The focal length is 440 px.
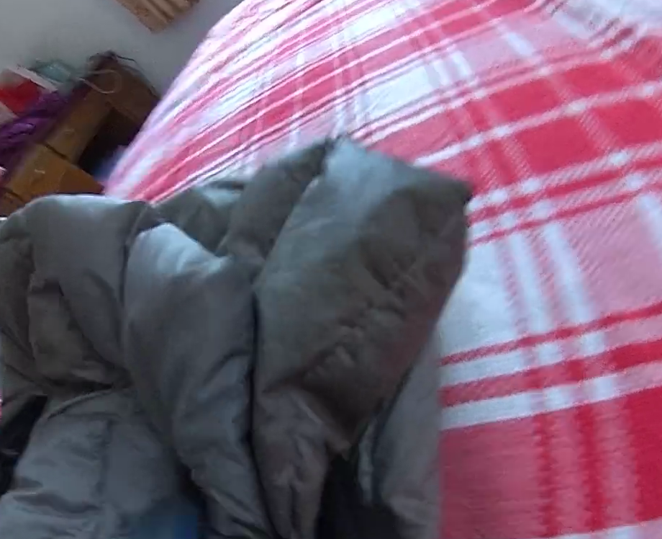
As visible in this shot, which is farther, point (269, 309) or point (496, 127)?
point (496, 127)

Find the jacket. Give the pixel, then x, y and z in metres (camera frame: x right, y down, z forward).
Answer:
[248,317], at (-0.021, 0.012, 0.112)

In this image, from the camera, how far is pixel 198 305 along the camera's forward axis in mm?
110

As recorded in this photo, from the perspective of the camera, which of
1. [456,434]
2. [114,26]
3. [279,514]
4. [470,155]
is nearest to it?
[279,514]

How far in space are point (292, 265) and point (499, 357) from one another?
0.074 m

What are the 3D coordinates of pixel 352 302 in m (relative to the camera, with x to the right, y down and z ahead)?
(0.005, 0.008, 0.109)

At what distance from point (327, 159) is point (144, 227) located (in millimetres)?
64

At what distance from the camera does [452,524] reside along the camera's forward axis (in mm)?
109

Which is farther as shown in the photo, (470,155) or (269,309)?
(470,155)

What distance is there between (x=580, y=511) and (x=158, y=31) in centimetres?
230.2

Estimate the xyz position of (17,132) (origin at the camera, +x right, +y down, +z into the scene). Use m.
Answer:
(-1.230, -0.640, 1.434)

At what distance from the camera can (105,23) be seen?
5.894 feet

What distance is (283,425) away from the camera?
10.0 cm

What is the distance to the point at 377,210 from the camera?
11.4 cm

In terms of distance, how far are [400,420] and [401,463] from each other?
1.3 centimetres

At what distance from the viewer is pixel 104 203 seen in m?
0.140

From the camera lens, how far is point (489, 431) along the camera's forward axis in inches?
4.82

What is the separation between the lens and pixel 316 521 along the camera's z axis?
96mm
